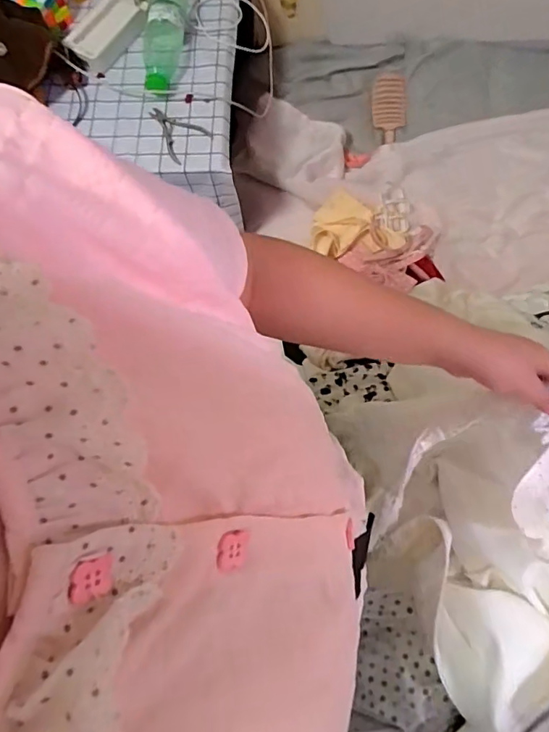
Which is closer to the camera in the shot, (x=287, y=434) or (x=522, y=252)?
(x=287, y=434)

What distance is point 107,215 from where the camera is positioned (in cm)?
22.7

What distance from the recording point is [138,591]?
20.1cm

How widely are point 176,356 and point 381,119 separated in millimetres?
964

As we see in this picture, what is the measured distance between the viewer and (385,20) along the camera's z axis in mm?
1009

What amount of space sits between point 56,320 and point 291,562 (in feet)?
0.500

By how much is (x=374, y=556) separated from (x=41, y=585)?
1.710ft

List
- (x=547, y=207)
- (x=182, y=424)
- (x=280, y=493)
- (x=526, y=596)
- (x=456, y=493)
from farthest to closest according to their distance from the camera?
1. (x=547, y=207)
2. (x=456, y=493)
3. (x=526, y=596)
4. (x=280, y=493)
5. (x=182, y=424)

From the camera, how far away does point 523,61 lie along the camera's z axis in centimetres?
100.2

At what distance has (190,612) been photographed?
0.708ft

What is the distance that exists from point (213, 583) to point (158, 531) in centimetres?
3.4

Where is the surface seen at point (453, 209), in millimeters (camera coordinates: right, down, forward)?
(385, -343, 1021)

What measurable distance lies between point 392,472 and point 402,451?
0.027 m

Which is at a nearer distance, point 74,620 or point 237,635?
point 74,620

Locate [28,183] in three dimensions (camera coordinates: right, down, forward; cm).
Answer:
(-9.8, -7.5, 19.7)

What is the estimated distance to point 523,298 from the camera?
0.911 m

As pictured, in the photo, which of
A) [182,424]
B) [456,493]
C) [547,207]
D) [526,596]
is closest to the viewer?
[182,424]

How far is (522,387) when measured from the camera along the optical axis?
420 millimetres

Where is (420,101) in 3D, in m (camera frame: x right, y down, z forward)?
(0.310, -0.567, 0.984)

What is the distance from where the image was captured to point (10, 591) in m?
0.182

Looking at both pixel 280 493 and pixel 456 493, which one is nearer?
pixel 280 493

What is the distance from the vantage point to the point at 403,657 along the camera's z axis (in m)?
0.606

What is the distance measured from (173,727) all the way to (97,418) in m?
0.116
